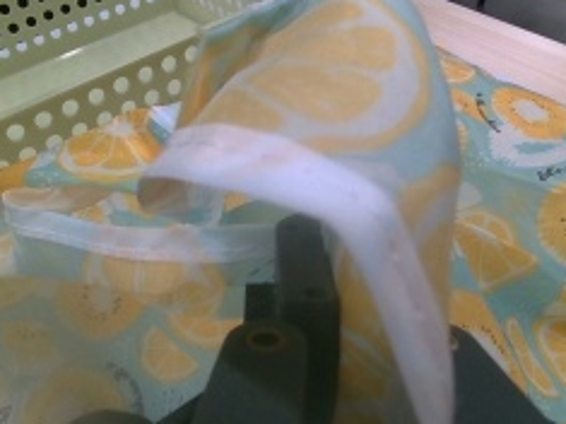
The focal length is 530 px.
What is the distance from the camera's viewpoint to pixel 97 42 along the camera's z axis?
0.463m

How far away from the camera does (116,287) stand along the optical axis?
0.251m

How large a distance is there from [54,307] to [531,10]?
6.193 feet

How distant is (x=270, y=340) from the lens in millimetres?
74

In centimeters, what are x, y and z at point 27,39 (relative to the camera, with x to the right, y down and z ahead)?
(-20.9, -14.1, 42.5)

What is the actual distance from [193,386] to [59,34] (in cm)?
34.9

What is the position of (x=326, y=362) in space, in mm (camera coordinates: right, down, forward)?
(7, 23, 80)

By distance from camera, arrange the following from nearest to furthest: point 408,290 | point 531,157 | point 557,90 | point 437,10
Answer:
1. point 408,290
2. point 531,157
3. point 557,90
4. point 437,10

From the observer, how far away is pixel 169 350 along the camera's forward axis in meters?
0.235

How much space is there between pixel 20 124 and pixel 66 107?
0.078 feet

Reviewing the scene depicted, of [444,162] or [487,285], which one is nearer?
[444,162]

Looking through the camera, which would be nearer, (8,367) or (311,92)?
(311,92)

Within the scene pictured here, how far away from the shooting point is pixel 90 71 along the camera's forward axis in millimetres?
431

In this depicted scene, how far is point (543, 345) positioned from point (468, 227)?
0.213 ft

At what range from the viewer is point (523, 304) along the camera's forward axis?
0.239m

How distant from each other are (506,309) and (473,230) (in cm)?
4.3

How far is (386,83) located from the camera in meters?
0.084

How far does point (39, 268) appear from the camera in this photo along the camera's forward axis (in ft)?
0.835

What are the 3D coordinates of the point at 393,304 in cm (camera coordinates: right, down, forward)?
(1.4, 1.2, 6.5)

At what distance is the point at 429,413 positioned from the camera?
6.0 cm

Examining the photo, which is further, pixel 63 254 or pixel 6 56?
pixel 6 56

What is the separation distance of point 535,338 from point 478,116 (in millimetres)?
129

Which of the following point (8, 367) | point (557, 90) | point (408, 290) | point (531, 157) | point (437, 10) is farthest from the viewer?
point (437, 10)
